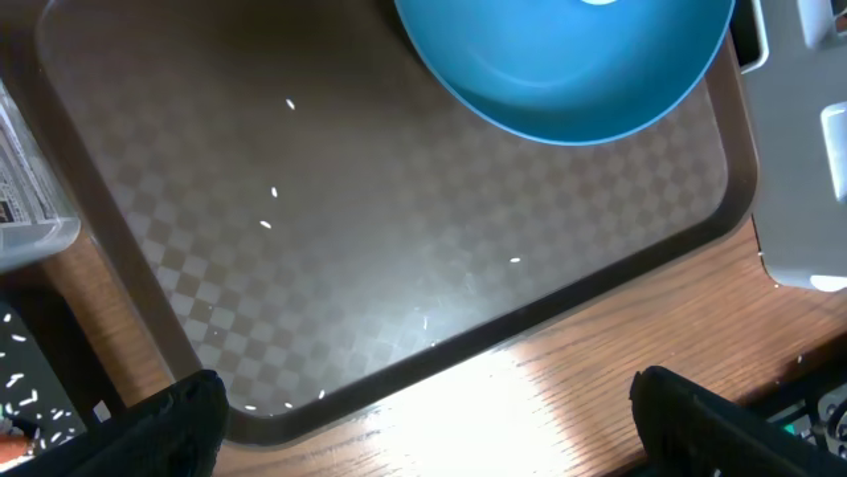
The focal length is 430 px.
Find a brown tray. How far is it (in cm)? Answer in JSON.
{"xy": [346, 236], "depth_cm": 26.9}
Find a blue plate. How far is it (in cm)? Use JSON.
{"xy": [572, 70], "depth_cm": 28.0}
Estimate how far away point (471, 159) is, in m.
0.28
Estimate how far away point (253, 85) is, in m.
0.25
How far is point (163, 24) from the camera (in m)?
0.24
